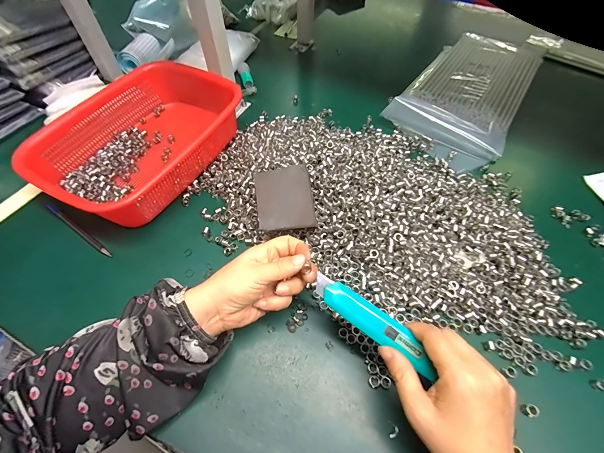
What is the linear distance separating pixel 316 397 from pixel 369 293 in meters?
0.123

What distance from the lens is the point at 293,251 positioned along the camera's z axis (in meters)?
0.304

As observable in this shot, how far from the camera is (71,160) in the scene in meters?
0.441

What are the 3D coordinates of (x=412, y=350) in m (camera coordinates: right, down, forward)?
(0.095, 0.106, 0.247)

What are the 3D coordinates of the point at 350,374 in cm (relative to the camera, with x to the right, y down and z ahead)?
(5.0, 15.2, 29.4)

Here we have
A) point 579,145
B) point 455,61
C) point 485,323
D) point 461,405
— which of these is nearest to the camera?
point 461,405

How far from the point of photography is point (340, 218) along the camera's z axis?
1.224ft

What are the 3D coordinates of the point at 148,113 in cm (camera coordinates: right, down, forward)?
(-27.8, -20.6, 52.2)

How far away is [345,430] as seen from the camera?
0.882ft

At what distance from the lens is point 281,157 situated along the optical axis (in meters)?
0.418

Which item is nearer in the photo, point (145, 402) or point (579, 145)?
point (145, 402)

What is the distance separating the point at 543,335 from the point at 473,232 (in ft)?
0.430

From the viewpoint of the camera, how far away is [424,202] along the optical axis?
15.23 inches

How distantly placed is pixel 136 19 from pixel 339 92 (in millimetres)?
537

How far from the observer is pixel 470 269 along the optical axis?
356 mm

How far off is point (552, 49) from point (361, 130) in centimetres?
61.5

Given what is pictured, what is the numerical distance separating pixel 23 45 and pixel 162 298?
22.24 inches

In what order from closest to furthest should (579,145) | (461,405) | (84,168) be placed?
(461,405)
(84,168)
(579,145)

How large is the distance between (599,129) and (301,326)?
0.660m

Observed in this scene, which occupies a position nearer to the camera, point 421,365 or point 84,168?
point 421,365

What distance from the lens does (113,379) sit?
0.242 meters

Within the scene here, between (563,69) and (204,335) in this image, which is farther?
(563,69)

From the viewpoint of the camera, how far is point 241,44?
63.7 cm
